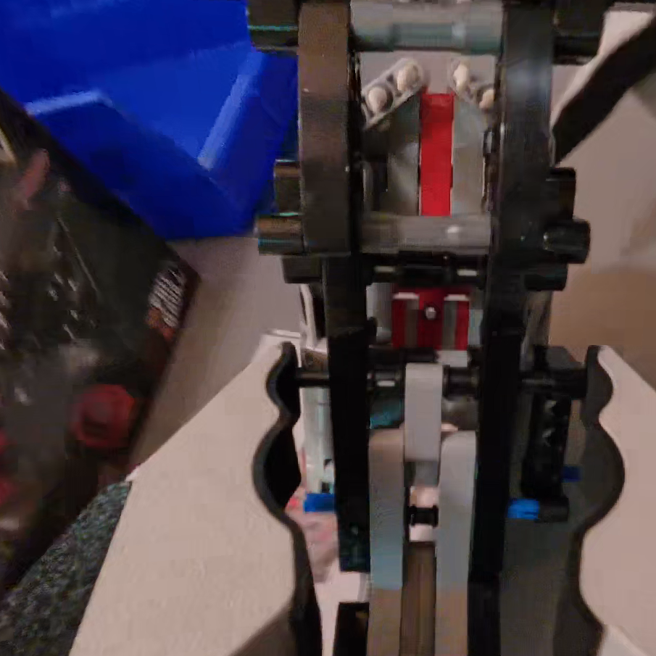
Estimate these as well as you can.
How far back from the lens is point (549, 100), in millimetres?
99 mm
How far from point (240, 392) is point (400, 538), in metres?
0.047 m
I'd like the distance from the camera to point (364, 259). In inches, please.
4.5 in
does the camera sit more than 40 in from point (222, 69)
no
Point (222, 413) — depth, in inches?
4.4 in
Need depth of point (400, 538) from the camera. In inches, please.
4.9 in
